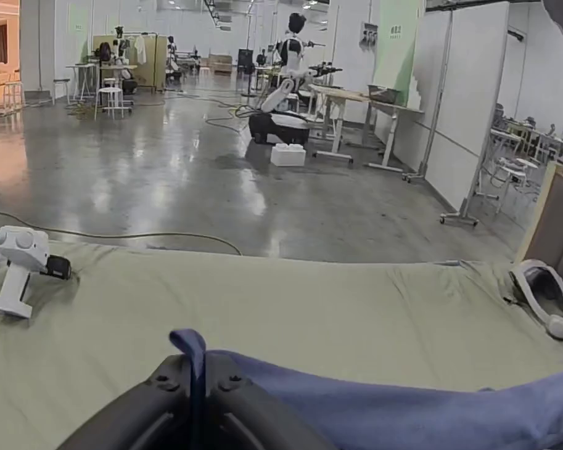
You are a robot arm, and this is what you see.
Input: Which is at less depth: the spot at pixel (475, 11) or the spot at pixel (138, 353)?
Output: The spot at pixel (138, 353)
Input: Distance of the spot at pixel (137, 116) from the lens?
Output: Approximately 4.73 m
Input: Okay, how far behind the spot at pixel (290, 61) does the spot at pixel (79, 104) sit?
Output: Approximately 1.26 m
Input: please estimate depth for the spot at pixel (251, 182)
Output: Approximately 2.89 m
